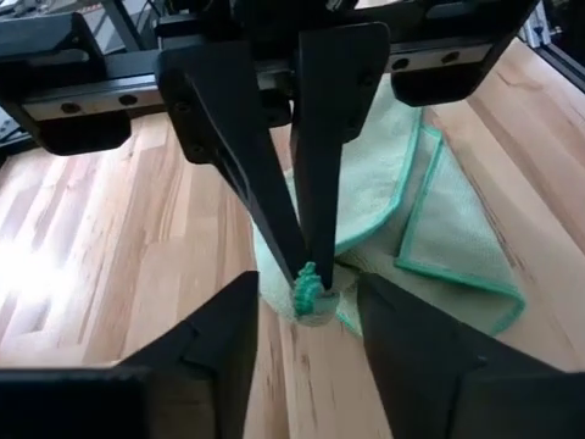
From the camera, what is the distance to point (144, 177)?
484 millimetres

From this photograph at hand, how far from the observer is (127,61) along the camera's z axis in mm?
139

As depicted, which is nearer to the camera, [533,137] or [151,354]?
[151,354]

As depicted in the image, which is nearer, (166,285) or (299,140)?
(299,140)

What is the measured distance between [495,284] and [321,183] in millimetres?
193

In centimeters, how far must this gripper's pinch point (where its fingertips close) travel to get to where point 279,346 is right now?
20.6

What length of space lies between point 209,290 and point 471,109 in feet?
1.064

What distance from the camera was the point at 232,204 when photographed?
414 mm

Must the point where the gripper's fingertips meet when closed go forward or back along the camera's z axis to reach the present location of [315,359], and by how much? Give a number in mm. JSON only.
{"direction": "forward", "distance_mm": 178}

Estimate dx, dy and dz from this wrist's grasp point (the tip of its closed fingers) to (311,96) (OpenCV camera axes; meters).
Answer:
(0.000, -0.060, 0.021)

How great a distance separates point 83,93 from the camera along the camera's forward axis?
0.140m

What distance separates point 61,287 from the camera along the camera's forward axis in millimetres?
395

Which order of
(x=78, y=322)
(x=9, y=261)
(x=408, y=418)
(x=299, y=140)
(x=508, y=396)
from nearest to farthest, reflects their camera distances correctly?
(x=508, y=396) → (x=408, y=418) → (x=299, y=140) → (x=78, y=322) → (x=9, y=261)

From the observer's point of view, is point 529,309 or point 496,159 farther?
point 496,159

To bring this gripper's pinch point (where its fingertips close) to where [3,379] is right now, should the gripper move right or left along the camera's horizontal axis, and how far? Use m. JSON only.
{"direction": "left", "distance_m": 0.031}

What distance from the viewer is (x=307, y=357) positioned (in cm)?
28.9

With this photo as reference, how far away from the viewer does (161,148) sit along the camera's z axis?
1.703 ft

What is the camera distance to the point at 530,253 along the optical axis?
29.8 cm

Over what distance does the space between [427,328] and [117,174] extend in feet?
1.652

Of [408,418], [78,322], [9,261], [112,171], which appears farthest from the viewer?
[112,171]

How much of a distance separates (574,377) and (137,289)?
14.83 inches

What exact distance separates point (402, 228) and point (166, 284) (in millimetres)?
218

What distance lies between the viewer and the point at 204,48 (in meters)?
0.120

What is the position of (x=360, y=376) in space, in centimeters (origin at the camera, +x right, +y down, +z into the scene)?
(4.6, 10.8, 27.2)

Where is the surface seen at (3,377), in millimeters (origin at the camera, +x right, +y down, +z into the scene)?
(-25, 14, 33)

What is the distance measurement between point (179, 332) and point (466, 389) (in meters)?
0.046

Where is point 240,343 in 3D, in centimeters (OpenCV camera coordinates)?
(-1.0, 2.4, 7.5)
